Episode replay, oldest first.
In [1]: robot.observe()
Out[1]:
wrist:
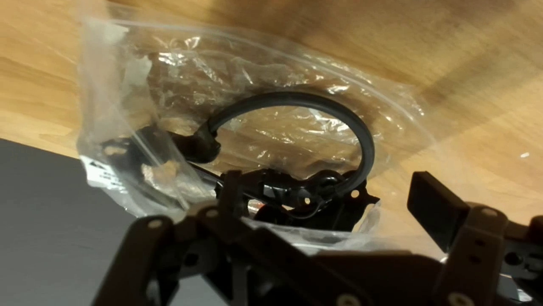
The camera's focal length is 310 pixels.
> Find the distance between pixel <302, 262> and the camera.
8.2 centimetres
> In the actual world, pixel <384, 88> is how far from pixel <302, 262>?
11.8 centimetres
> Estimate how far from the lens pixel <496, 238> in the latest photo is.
9.4 centimetres
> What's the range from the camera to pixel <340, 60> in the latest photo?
15.3 centimetres
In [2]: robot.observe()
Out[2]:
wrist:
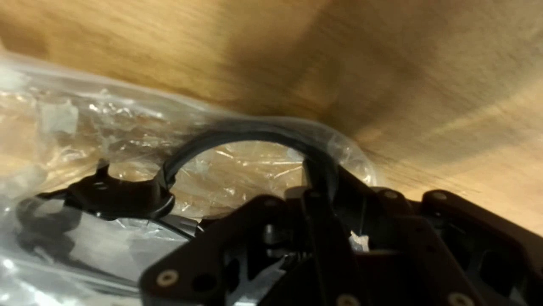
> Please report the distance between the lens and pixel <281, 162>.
15.8 centimetres
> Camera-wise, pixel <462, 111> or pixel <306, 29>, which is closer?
pixel <306, 29>
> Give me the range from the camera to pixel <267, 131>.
13.0 centimetres
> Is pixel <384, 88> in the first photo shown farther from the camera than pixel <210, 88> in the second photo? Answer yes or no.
yes
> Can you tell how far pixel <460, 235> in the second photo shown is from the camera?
10.6 centimetres
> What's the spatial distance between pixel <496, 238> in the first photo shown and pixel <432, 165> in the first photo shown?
15.1 centimetres
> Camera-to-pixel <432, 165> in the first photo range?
23.5 centimetres
